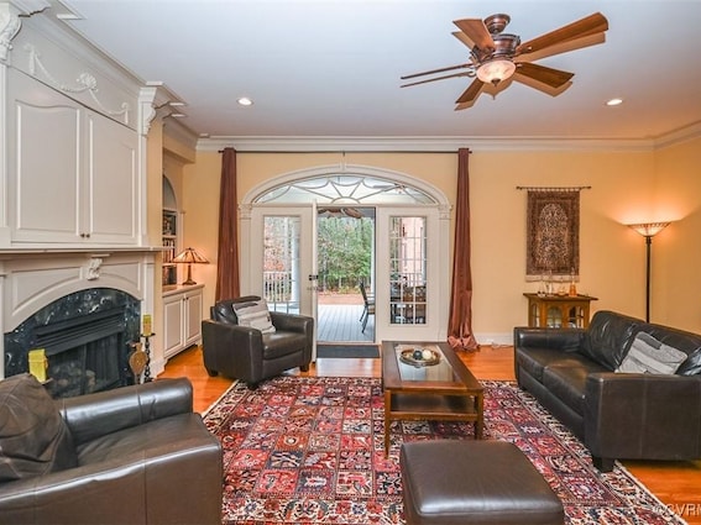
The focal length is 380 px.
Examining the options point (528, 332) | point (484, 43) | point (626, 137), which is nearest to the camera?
point (484, 43)

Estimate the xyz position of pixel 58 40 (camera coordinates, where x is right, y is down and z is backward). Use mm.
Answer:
(-2113, -1610, -2683)

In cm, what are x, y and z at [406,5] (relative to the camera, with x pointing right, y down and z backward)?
(36, -167, -250)

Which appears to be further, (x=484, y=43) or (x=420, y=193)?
(x=420, y=193)

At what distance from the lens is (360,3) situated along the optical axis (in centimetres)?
246

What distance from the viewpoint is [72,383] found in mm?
2927

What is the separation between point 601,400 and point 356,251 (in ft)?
28.9

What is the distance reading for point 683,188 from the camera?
516 centimetres

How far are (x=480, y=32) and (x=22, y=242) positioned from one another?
3.06 meters

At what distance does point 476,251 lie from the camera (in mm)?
5671

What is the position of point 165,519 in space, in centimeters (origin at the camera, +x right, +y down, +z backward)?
(-72, 100, -146)

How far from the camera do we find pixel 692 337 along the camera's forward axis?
2.64m

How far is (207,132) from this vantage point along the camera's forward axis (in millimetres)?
5134

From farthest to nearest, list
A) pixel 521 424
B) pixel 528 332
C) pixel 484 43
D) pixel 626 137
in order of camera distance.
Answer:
pixel 626 137 → pixel 528 332 → pixel 521 424 → pixel 484 43

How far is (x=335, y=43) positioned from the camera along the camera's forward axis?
2916mm

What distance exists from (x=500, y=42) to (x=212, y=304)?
4.85 meters

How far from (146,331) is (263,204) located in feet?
9.21

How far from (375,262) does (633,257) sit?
3683 mm

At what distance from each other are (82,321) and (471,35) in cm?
342

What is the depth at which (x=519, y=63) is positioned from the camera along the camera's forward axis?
96.8 inches

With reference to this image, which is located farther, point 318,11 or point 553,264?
point 553,264

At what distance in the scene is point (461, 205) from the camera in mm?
5480

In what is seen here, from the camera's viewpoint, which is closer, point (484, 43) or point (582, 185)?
point (484, 43)
